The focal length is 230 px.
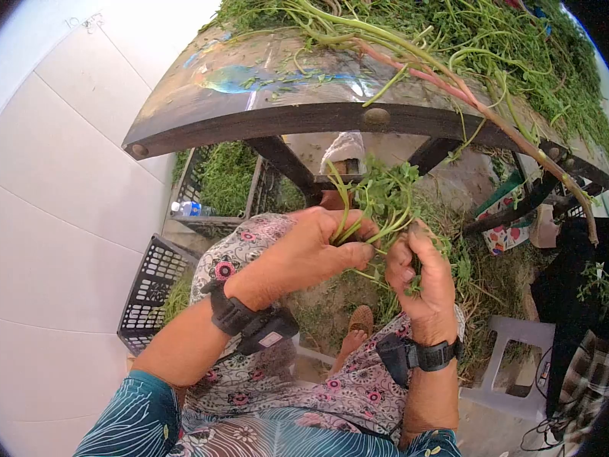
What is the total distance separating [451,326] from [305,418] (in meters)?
0.220

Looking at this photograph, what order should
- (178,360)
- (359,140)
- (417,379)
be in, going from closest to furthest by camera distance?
(178,360) < (417,379) < (359,140)

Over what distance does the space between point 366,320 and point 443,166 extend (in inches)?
30.61

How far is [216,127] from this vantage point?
0.828 feet

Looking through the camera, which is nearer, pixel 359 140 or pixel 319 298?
pixel 359 140

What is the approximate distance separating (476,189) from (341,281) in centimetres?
82.7

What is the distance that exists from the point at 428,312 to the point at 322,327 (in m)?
0.693

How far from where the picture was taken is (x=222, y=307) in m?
0.194

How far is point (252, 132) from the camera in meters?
0.265

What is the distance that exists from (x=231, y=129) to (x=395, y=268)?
0.809 ft

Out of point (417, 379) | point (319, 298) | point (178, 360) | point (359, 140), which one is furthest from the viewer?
point (319, 298)

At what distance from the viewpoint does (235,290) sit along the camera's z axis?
195mm

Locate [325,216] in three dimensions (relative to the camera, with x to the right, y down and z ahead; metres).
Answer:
(0.019, -0.011, 0.211)

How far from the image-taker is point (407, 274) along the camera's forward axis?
0.728ft

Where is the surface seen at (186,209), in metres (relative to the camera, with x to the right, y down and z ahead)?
(-0.455, -0.075, 0.826)

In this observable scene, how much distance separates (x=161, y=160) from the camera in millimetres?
1069

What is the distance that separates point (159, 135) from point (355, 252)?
11.44 inches

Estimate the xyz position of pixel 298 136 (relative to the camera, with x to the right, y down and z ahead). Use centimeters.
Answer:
(-2.7, -46.2, 111.6)

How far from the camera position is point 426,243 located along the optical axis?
0.209m

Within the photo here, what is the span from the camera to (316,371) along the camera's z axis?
784 mm

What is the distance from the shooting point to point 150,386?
6.49 inches

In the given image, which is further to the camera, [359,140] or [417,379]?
[359,140]
